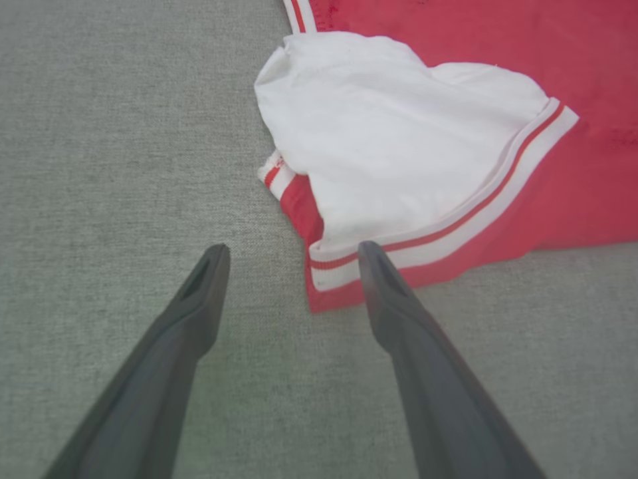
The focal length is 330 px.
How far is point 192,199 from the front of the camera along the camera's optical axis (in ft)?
0.477

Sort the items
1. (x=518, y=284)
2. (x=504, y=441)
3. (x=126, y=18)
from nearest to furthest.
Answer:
(x=504, y=441) → (x=518, y=284) → (x=126, y=18)

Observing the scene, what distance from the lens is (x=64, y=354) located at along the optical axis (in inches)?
4.70

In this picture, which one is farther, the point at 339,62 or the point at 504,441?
the point at 339,62

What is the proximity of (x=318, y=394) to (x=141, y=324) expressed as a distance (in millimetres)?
75

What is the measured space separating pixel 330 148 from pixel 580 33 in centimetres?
23.3

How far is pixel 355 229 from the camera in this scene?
0.130 metres

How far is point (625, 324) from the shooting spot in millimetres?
159

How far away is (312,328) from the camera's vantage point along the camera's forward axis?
13.7cm

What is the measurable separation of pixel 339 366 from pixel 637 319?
6.02 inches

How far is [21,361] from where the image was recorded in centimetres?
11.7

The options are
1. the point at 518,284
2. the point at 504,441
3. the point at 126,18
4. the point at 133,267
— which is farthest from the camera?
the point at 126,18

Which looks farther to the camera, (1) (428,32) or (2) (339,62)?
(1) (428,32)

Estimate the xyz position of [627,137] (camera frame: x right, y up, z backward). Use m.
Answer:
(0.185, 0.061, -0.191)

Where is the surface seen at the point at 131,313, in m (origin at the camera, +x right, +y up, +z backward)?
(-0.074, -0.029, -0.127)

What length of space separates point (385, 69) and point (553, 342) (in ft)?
0.497

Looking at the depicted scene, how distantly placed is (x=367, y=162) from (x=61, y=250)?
13.5 centimetres

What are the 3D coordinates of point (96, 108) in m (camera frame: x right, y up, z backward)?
(-0.111, 0.066, -0.156)

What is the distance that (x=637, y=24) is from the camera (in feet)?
0.811

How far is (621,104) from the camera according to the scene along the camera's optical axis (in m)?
0.203

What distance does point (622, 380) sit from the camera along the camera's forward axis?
15.1 centimetres

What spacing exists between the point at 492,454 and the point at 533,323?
0.396 ft

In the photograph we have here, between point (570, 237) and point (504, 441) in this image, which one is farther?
point (570, 237)
